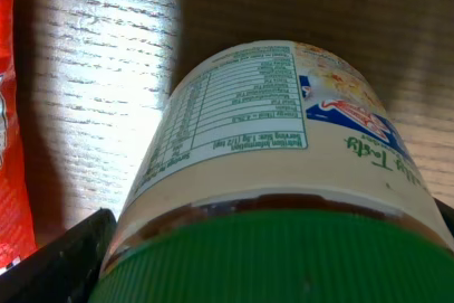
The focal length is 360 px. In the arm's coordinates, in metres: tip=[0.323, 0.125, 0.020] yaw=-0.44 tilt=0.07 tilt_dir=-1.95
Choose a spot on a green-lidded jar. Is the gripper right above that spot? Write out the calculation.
Green-lidded jar: pixel (281, 214)
Going straight down, the gripper lands at: (257, 160)
Offset right in the image ≈ 0.003 m
Offset up in the image ≈ 0.036 m (measured in the arm's xy plane; from this camera angle, the point appears below the landing spot)
Image right, in the arm's axes = (cos(yaw), sin(yaw)) = (cos(-0.44), sin(-0.44)) = (0.905, -0.426)
Image up, in the arm's axes = (-sin(yaw), cos(yaw)) = (0.426, 0.905)
Move = offset right × image right + offset up × image up = 0.003 × (0.905, -0.426) + 0.036 × (0.426, 0.905) = (0.018, 0.031) m
Goal = tip + move = (0.323, 0.125) + (0.018, 0.031) = (0.341, 0.156) m
Length of the move = √(0.018² + 0.031²) = 0.036 m
Lined up (within 0.02 m)? 0.036 ≥ 0.02, so no
